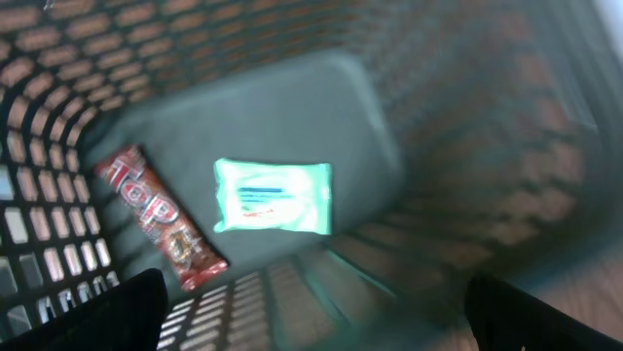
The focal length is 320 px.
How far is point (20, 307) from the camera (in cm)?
21.6
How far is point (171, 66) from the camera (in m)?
0.32
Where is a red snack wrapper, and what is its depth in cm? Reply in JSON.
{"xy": [198, 263], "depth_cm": 35.0}
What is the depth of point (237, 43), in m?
0.33
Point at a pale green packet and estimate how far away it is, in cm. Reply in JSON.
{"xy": [271, 195], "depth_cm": 37.6}
